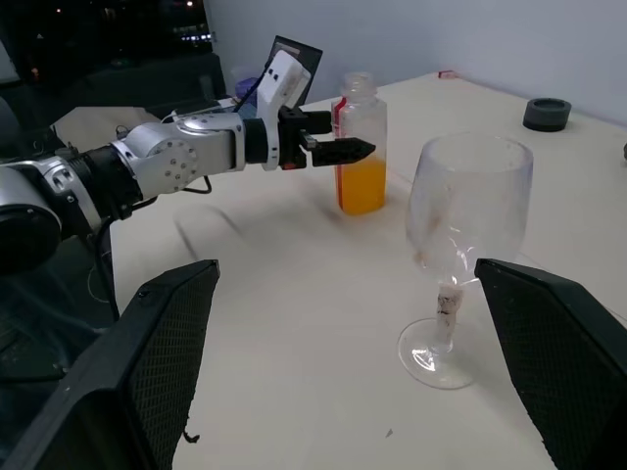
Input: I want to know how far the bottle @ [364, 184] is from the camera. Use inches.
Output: about 17.6 in
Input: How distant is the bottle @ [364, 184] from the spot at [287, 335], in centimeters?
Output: about 20.2 cm
